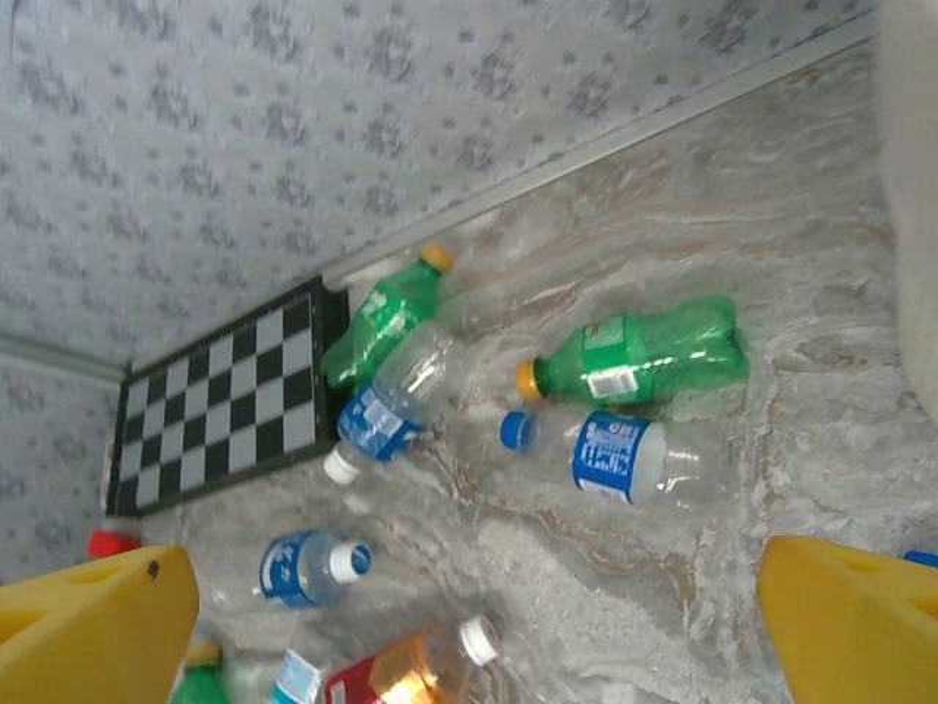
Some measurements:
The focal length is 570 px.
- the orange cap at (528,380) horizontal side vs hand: Right.
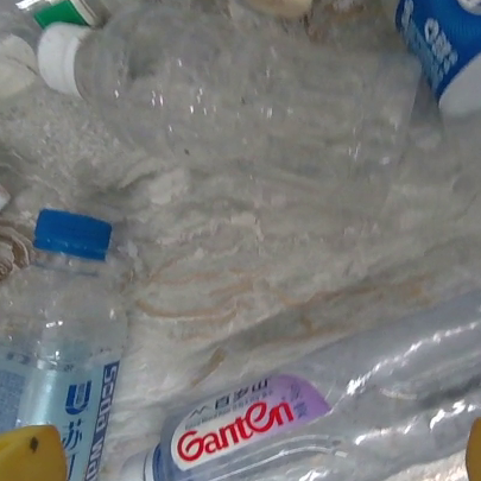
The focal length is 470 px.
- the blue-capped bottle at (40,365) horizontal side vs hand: Left.
